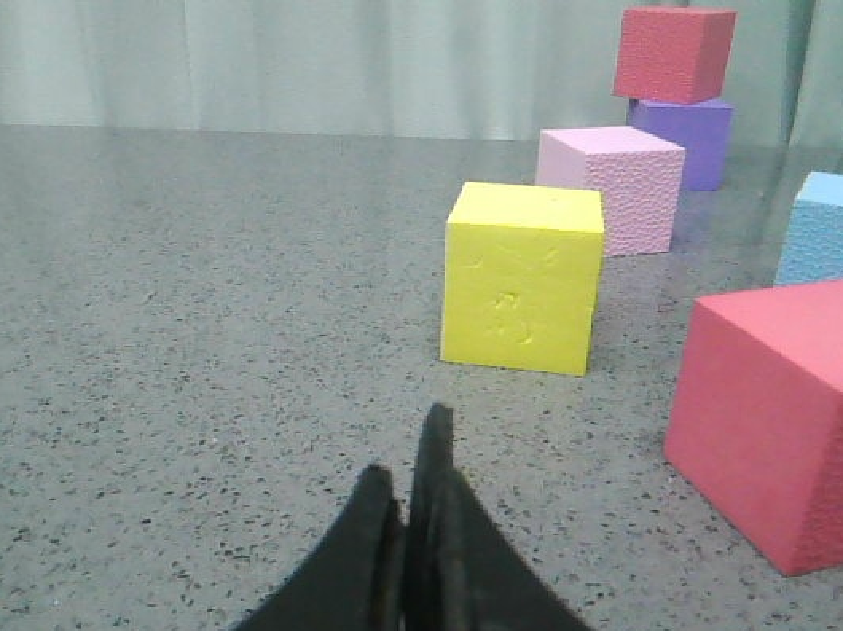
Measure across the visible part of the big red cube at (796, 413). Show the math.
True size ≈ 8.9 cm
Edges: (796, 286), (796, 574)
Size in the image = 574 - 286 = 288 px
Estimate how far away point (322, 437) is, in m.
0.274
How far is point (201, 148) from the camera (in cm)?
67.0
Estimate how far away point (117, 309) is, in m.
0.368
